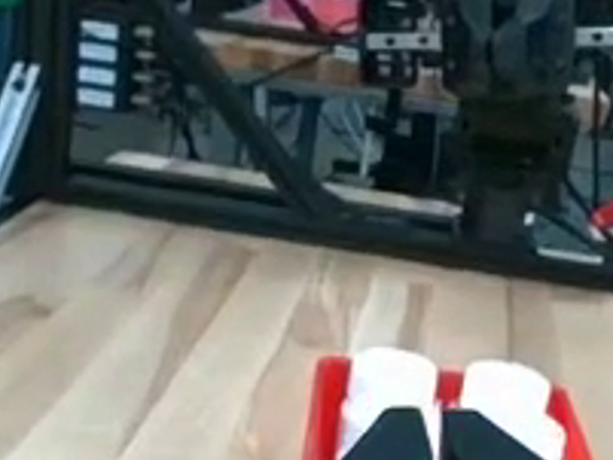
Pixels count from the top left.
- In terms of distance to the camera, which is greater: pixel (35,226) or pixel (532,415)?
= pixel (35,226)
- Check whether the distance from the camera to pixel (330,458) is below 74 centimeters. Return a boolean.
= True
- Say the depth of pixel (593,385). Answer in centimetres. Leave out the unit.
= 58.4
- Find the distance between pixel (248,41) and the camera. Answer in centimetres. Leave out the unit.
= 180.9
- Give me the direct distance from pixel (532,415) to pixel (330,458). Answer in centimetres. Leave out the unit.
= 8.0
